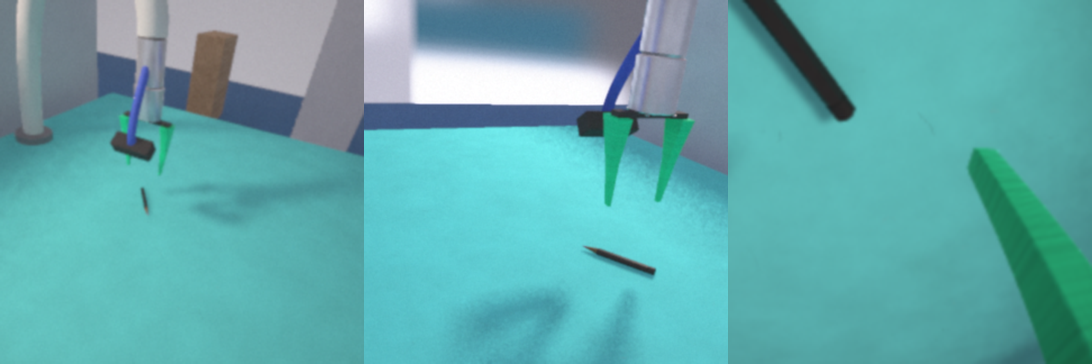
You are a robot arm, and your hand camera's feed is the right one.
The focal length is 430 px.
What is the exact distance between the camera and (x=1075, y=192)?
0.790ft

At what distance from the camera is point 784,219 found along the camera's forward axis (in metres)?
0.196

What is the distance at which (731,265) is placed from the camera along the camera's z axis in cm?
21.2

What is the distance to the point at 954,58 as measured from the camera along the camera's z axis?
16.2cm

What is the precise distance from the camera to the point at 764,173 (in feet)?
0.573
